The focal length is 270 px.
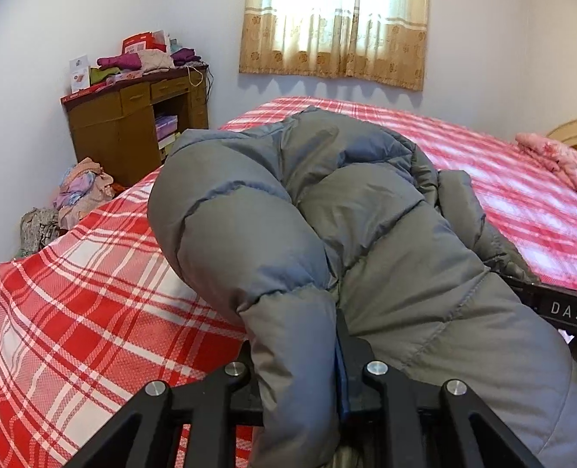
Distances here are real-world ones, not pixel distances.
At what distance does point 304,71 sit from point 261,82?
0.410 meters

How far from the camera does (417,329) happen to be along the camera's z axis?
0.382 feet

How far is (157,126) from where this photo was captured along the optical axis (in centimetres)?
169.1

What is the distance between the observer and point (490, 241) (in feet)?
0.560

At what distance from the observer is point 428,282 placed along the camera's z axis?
124mm

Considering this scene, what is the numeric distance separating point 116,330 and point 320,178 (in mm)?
213

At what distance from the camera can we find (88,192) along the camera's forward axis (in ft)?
4.234

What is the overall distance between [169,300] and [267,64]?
2.293 m

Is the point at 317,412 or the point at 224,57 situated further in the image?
the point at 224,57

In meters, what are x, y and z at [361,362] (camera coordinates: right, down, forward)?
(0.024, 0.042, 0.078)

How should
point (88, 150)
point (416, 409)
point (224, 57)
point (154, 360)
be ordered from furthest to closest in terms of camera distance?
point (224, 57)
point (88, 150)
point (154, 360)
point (416, 409)

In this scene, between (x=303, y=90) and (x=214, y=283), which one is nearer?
(x=214, y=283)

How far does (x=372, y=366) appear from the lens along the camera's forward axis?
0.072 metres

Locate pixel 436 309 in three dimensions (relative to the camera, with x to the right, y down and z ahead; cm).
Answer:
(7.6, 3.9, 11.8)

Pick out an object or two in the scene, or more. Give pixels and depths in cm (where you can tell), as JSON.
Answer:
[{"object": "brown wooden cabinet", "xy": [127, 128], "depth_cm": 132.0}, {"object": "large grey puffer jacket", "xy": [386, 227], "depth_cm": 14.1}, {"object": "pink blanket", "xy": [554, 158]}, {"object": "curtained window", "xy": [335, 16]}]

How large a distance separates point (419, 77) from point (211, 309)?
236.2 cm

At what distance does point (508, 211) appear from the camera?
1.290 feet

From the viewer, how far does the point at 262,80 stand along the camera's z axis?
2.089 metres
